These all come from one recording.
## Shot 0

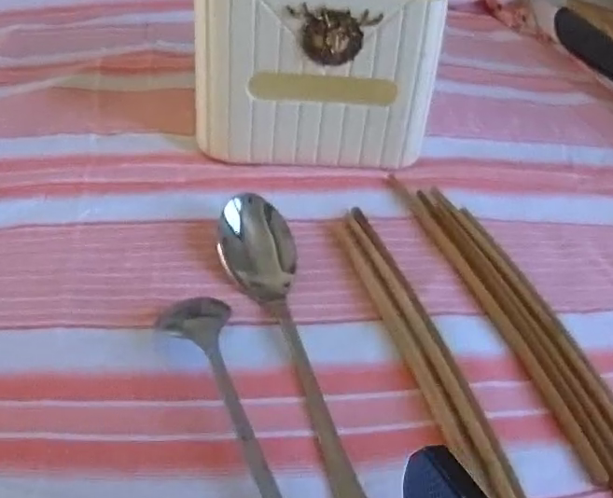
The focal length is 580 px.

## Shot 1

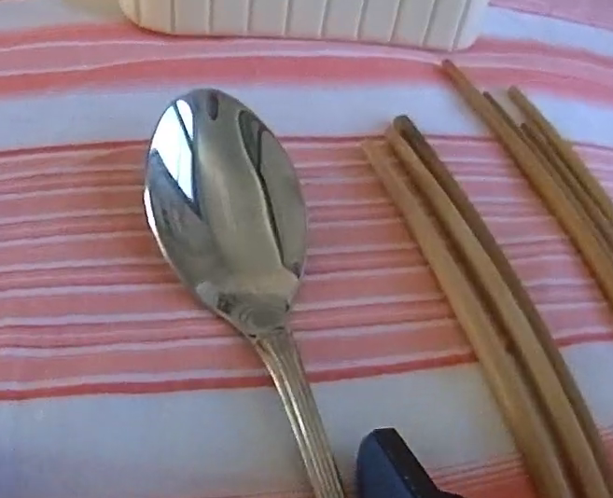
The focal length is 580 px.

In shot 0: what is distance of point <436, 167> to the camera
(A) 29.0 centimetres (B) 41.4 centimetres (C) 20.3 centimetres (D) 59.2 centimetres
B
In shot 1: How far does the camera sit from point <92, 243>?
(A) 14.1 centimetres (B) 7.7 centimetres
A
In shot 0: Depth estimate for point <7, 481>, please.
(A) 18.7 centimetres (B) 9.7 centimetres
A
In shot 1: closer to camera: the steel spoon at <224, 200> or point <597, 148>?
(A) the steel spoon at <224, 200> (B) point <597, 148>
A
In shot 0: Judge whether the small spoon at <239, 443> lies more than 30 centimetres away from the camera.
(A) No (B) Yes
A
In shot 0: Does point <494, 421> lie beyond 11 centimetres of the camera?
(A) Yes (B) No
A
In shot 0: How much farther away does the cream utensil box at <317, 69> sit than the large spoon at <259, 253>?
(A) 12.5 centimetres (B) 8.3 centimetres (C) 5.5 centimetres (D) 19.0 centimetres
C
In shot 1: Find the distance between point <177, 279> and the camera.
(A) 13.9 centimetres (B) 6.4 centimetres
A
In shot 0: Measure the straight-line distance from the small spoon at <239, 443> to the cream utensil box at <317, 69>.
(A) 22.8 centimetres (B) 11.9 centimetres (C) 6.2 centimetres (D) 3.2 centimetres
A
